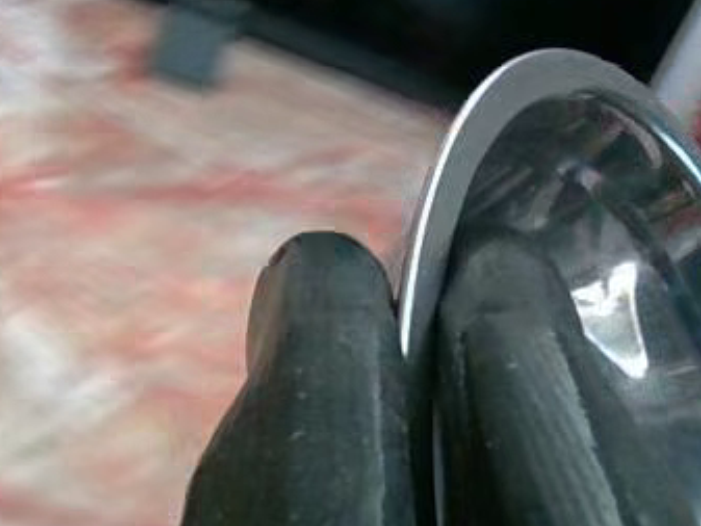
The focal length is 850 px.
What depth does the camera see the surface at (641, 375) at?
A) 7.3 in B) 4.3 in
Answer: A)
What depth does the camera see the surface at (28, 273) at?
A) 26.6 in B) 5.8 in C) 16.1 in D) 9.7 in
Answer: C)
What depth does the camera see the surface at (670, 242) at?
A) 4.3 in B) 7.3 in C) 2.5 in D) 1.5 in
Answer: B)
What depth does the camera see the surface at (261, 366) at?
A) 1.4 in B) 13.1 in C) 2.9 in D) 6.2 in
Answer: C)
